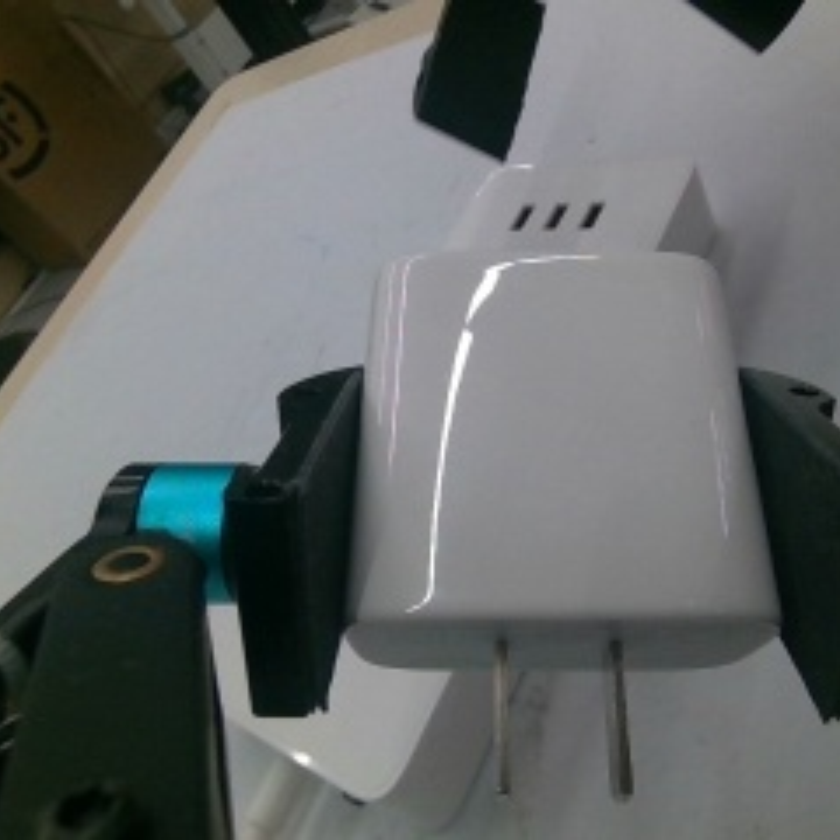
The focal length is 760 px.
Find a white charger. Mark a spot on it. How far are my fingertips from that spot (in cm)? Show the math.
Where the fingertips would meet: pixel (544, 470), depth ≈ 11.4 cm
White charger: pixel (558, 551), depth ≈ 7.3 cm
Forward = object depth − fingertip depth = 7.3 − 11.4 = -4.1 cm
Right of the fingertips ≈ -0.2 cm
Down from the fingertips ≈ 0.5 cm
Straight-line distance = √(forward² + right² + down²) = √((-4.1)² + (-0.2)² + 0.5²) = 4.1 cm
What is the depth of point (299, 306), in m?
0.359
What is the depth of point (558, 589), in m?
0.072
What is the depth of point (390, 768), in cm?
16.8
